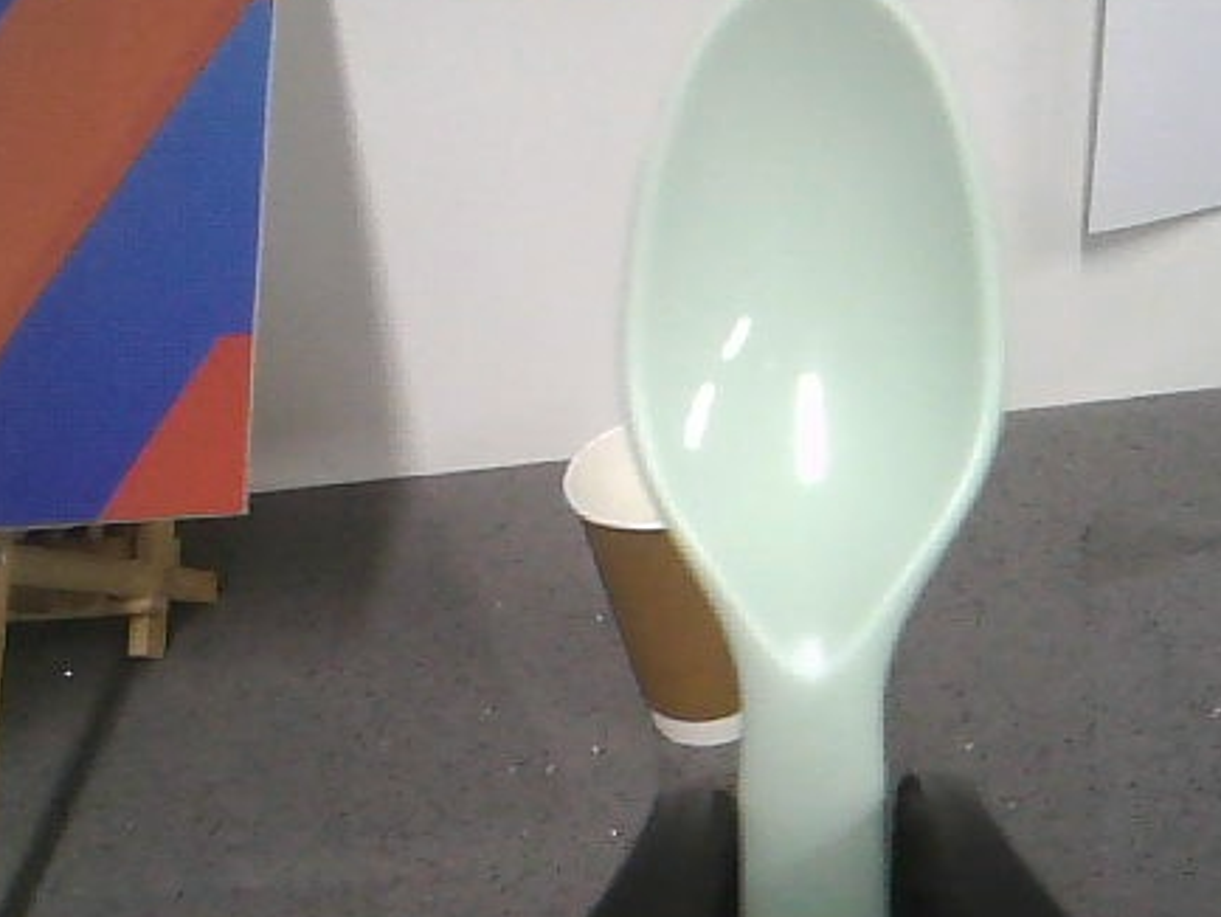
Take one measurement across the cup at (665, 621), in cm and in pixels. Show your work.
Actual size ≈ 14.5 cm
Edge pixels: (589, 441), (717, 745)
Size in the image = √((717 - 589)² + (745 - 441)²) = 330 px
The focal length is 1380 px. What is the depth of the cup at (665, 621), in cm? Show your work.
Depth = focal length × actual size / size in the image = 1380 × 14.5 / 330 = 60.6 cm
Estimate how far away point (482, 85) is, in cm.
71.4
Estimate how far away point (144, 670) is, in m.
0.714
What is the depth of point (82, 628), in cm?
74.7
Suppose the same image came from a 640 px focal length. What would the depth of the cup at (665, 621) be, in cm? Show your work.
Depth = focal length × actual size / size in the image = 640 × 14.5 / 330 = 28.1 cm
